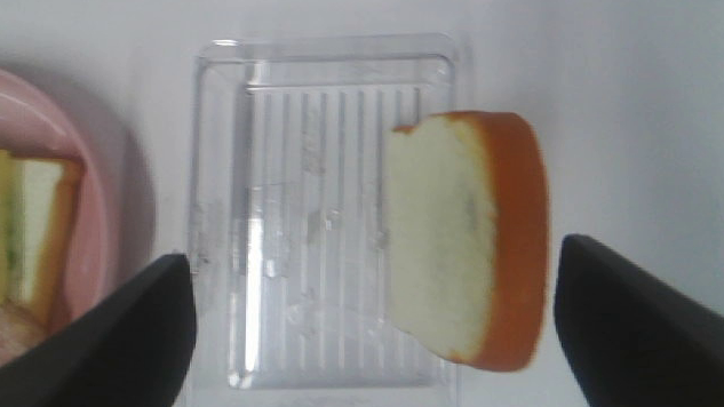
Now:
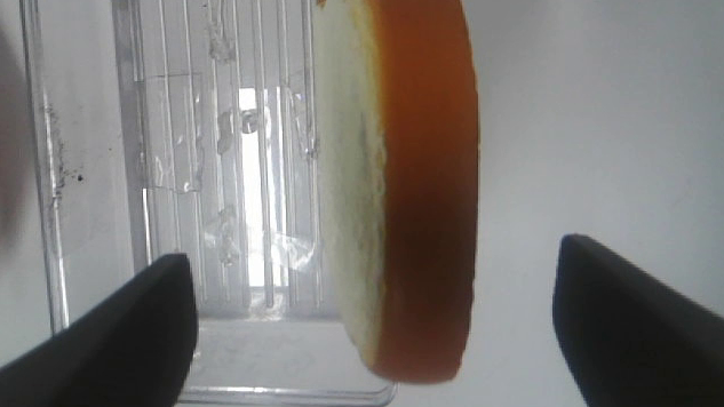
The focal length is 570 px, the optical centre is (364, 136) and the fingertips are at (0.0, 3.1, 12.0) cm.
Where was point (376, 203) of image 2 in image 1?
[486, 244]
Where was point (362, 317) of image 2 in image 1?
[466, 326]
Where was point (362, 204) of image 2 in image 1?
[466, 251]
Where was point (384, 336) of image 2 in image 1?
[493, 327]
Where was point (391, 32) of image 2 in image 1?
[497, 139]
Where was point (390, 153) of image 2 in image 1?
[500, 210]
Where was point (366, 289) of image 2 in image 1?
[472, 305]
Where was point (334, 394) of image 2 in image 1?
out of view
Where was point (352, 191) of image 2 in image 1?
[455, 246]
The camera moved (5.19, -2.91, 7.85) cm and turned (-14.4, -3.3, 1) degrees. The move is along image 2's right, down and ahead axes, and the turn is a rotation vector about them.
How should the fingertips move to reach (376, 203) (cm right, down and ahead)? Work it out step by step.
In image 1: (486, 244)
Lens distortion: small
With the camera's turn undone = (486, 244) rotated by (14.4, 3.3, -1) degrees = (519, 97)
Parallax in x = 519 - 376 = 143 px
Pixels from centre = 519 - 364 = 155 px
Depth = (focal length × move right - pixels from centre × move ahead) / parallax = (570 × 5.19 - 155 × 7.85) / 143 = (2958.3 - 1216.75) / 143 = 1741.55 / 143 = 12.2 cm
Right of the camera = (x - centre x) × depth / focal length = (376 - 364) × 12.2 / 570 = 0.3 cm
Down from the camera = (y - centre y) × depth / focal length = (203 - 136) × 12.2 / 570 = 1.4 cm
Offset = (right, down, depth) - fingertips = (0.3, 1.4, 12.2) - (0.0, 3.1, 12.0) = (0.3, -1.7, 0.2) cm
Between the fingers? maybe
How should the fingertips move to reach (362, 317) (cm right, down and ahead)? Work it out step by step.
In image 1: (466, 326)
Lens distortion: small
With the camera's turn undone = (466, 326) rotated by (14.4, 3.3, -1) degrees = (497, 175)
Parallax in y = 175 - 317 = -142 px
Pixels from centre = 175 - 136 = 39 px
Depth = (focal length × move down - pixels from centre × move ahead) / parallax = (570 × (-2.91) - 39 × 7.85) / (-142) = (-1658.7 - 306.15) / (-142) = -1964.85 / (-142) = 13.8 cm
Right of the camera = (x - centre x) × depth / focal length = (362 - 364) × 13.8 / 570 = 0.0 cm
Down from the camera = (y - centre y) × depth / focal length = (317 - 136) × 13.8 / 570 = 4.4 cm
Offset = (right, down, depth) - fingertips = (0.0, 4.4, 13.8) - (0.0, 3.1, 12.0) = (0.0, 1.3, 1.8) cm
Between the fingers? no
